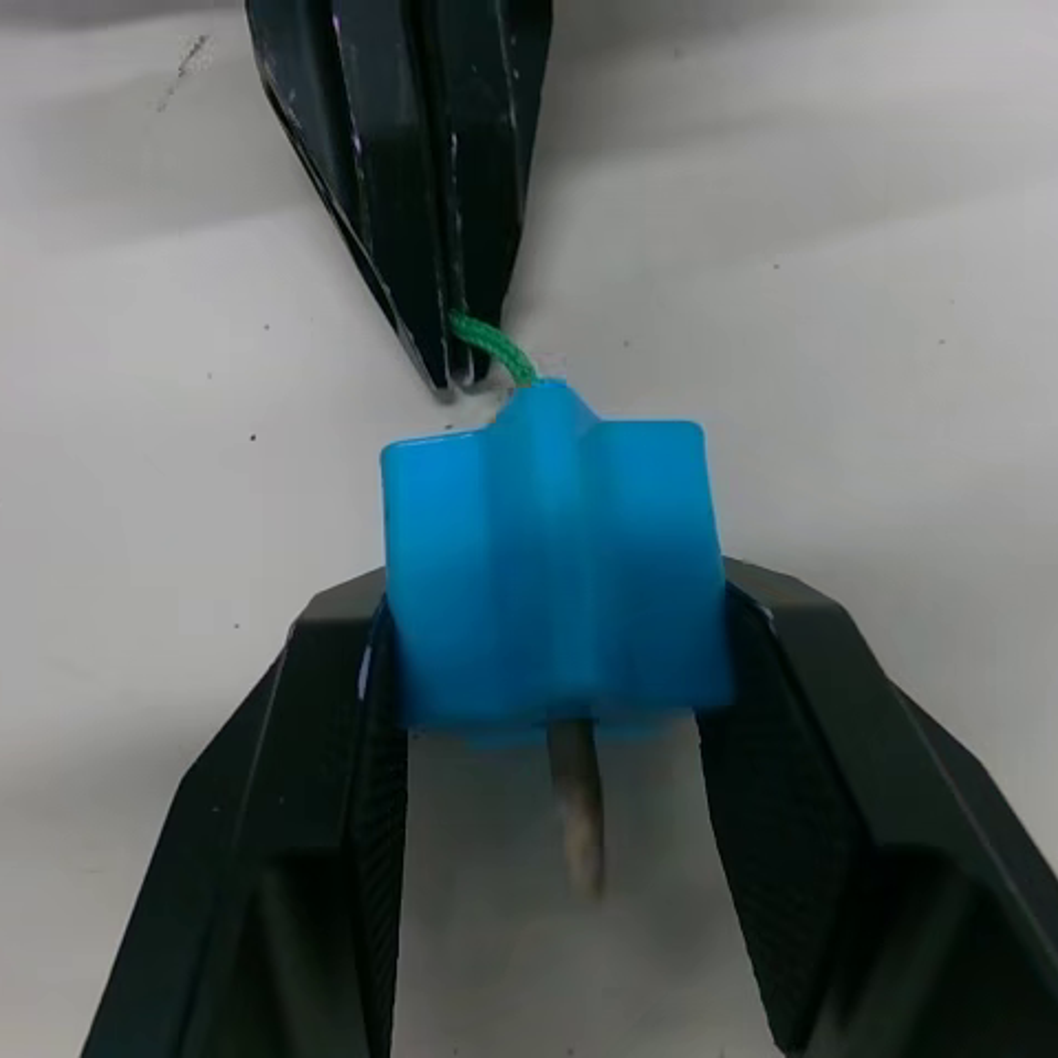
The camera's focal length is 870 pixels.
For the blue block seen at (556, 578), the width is 0.03 m.
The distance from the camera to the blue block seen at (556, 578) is 0.07 m.
